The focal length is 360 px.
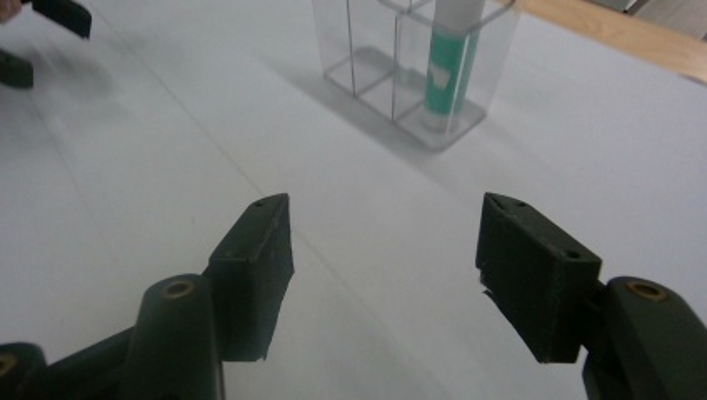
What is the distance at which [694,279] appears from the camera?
186 mm

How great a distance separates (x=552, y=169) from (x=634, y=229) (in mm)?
56

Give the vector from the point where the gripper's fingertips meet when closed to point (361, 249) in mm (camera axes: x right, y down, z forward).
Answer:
(-4, 19, 93)

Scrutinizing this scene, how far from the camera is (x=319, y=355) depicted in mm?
173

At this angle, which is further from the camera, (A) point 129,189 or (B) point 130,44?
(B) point 130,44

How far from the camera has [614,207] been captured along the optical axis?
213 mm

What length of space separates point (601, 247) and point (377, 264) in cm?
12.4

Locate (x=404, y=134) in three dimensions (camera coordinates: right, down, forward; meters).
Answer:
(0.037, -0.047, 0.256)

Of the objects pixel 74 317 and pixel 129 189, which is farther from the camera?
pixel 129 189

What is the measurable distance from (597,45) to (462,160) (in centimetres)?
18.6

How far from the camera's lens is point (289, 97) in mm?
287

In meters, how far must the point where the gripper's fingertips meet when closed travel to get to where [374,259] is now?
0.09

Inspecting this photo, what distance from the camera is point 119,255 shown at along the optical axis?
21.3 centimetres

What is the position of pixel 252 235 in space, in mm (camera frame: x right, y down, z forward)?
(-22, 8, 79)

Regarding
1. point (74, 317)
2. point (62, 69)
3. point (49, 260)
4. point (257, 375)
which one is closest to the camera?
point (257, 375)

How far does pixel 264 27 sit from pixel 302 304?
284 mm

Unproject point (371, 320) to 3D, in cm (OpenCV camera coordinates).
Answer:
(1.0, 6.0, 18.1)

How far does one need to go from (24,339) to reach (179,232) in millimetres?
90

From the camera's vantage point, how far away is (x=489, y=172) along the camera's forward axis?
232mm

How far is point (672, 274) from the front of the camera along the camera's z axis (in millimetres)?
188

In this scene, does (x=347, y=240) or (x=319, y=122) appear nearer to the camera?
(x=347, y=240)

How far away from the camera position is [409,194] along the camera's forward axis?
22.5 centimetres

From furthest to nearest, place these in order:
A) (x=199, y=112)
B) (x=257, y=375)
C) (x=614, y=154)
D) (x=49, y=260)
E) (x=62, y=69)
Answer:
(x=62, y=69) → (x=199, y=112) → (x=614, y=154) → (x=49, y=260) → (x=257, y=375)

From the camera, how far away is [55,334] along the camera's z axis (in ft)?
0.62

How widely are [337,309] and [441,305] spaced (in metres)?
0.05

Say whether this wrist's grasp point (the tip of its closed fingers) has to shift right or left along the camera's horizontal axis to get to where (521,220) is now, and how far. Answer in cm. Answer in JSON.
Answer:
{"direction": "right", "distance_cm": 3.0}

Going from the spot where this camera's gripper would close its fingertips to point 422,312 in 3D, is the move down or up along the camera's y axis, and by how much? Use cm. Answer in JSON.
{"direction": "down", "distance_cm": 4.8}
